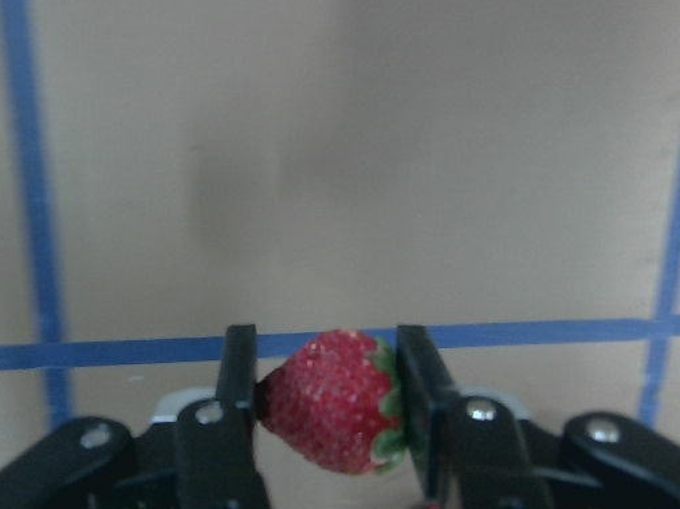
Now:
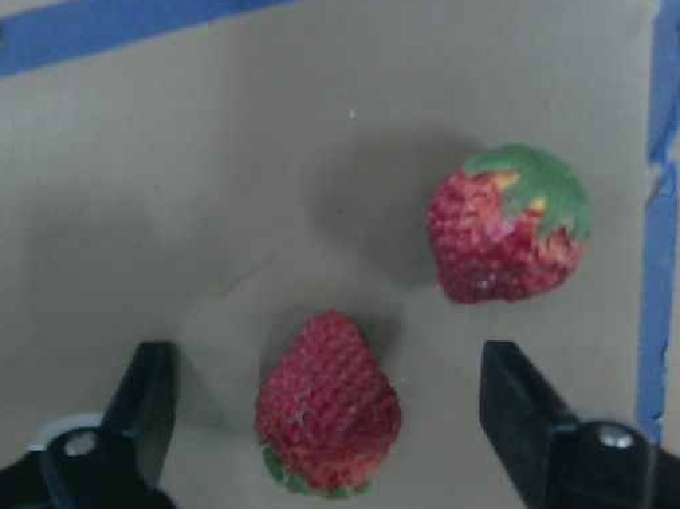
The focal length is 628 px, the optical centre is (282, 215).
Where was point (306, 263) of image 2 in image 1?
[400, 487]
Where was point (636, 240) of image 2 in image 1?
out of view
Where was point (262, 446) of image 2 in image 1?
out of view
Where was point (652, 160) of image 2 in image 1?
hidden
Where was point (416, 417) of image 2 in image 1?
out of view
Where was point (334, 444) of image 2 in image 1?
out of view
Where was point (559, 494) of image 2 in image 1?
on the gripper
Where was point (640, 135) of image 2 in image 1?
hidden
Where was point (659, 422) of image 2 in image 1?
out of view
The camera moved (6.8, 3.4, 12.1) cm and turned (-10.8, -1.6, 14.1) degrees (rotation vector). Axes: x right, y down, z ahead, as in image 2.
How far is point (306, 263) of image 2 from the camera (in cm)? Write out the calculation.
Match in image 1: (400, 487)
Lens distortion: small
Corrected for the turn = (400, 487) rotated by (10.8, 1.6, -14.1) degrees = (457, 322)
Parallax in x = 457 - 306 = 151 px
Pixels from centre = 457 - 282 = 175 px
Depth = (focal length · move right - pixels from centre · move ahead) / parallax = (628 · 6.8 - 175 · 12.1) / 151 = (4270.4 - 2117.5) / 151 = 2152.9 / 151 = 14.3 cm
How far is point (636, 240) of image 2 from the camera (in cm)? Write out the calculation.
Match in image 1: out of view, so can't triangulate
Depth by eye ≈ 16.1 cm
